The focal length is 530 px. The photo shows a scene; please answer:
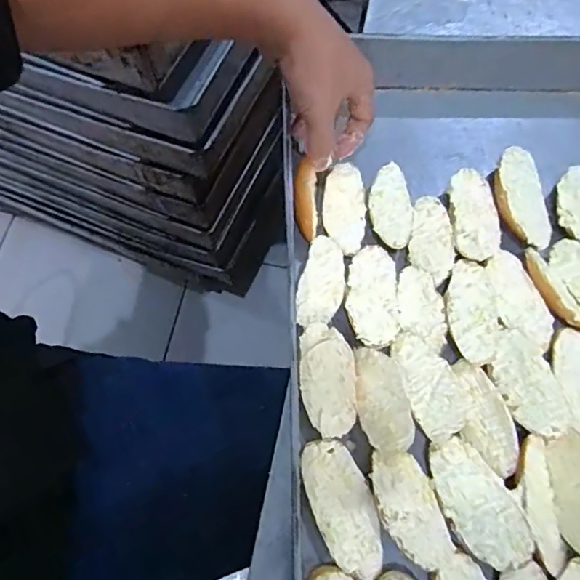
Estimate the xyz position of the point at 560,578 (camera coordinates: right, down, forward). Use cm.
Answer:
(17.9, 19.1, 35.1)

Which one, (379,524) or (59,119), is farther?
(59,119)

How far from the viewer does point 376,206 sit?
44.8 centimetres

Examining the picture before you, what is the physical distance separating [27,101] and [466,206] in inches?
19.91

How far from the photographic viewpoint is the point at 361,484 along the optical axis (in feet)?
1.23

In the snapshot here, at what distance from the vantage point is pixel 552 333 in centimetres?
41.4

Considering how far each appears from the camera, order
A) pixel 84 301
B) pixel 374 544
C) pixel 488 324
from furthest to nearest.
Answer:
1. pixel 84 301
2. pixel 488 324
3. pixel 374 544

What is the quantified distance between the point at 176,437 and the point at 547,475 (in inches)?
11.83

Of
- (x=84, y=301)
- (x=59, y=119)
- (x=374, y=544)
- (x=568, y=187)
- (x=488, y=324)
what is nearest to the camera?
(x=374, y=544)

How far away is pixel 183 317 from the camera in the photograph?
1.09 meters

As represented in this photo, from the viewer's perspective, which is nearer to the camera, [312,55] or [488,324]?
[312,55]

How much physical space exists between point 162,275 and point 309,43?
2.609ft

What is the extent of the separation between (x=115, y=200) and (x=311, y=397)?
0.50 metres

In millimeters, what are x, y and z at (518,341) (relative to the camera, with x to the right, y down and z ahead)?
(176, 40, 408)

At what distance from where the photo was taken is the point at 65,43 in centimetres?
31.3

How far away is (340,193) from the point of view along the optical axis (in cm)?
45.2

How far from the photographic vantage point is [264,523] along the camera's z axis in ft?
1.24

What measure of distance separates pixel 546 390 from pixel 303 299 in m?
0.19

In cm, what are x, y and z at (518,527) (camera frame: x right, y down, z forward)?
(15.1, 15.7, 35.0)

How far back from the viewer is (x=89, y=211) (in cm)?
84.9

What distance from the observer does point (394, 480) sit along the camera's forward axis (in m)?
0.37

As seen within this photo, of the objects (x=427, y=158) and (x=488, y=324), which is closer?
(x=488, y=324)

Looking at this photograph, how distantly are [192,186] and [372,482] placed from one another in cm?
40.8
